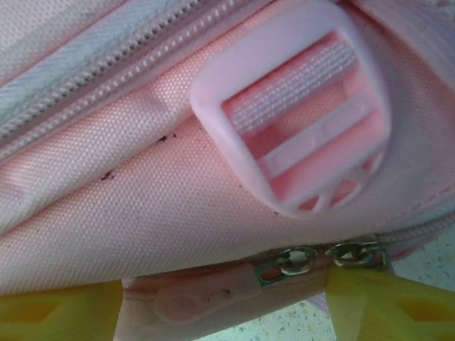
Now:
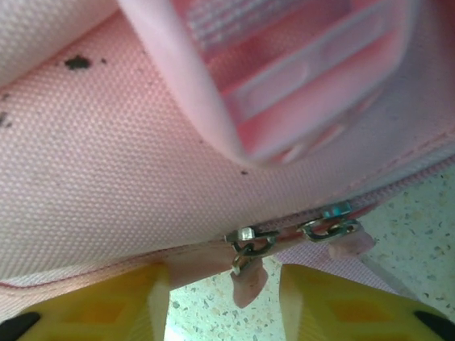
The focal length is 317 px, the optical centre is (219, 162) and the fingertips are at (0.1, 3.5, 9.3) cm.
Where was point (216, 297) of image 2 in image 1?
[262, 336]
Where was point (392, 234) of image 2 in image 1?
[427, 277]
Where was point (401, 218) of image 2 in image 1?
[434, 261]
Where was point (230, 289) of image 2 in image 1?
[275, 328]
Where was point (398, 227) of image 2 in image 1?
[432, 270]
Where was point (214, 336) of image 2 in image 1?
out of view
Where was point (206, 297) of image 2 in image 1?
[253, 336]
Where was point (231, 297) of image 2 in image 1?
[276, 336]
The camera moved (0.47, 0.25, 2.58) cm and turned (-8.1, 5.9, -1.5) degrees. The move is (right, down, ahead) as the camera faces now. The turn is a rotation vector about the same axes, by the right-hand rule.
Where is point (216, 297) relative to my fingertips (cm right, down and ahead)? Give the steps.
Match in image 1: (262, 336)
Lens distortion: small, but the point shifts too little to triangulate reliably
Depth ≈ 15.7 cm
Right of the camera = (x - centre x) × depth / focal length = (216 - 219) × 15.7 / 317 = -0.1 cm
Down from the camera = (y - centre y) × depth / focal length = (297 - 162) × 15.7 / 317 = 6.7 cm
Offset = (right, down, depth) - fingertips = (-0.1, 6.7, 15.7) - (0.1, 3.5, 9.3) = (-0.2, 3.2, 6.4) cm
Between the fingers? no
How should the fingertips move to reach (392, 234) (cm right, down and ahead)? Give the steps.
Match in image 1: (427, 277)
Lens distortion: small
With the camera's turn undone = (427, 277) rotated by (8.1, -5.9, 1.5) degrees = (374, 228)
Shift in x = 374 - 392 = -18 px
Pixels from centre = 374 - 219 = 155 px
Depth = (focal length × move right - pixels from centre × move ahead) / shift = (317 × 0.47 - 155 × 2.58) / (-18) = (148.99 - 399.9) / (-18) = -250.91 / (-18) = 13.9 cm
Right of the camera = (x - centre x) × depth / focal length = (392 - 219) × 13.9 / 317 = 7.6 cm
Down from the camera = (y - centre y) × depth / focal length = (234 - 162) × 13.9 / 317 = 3.2 cm
Offset = (right, down, depth) - fingertips = (7.6, 3.2, 13.9) - (0.1, 3.5, 9.3) = (7.5, -0.3, 4.6) cm
Between the fingers? no
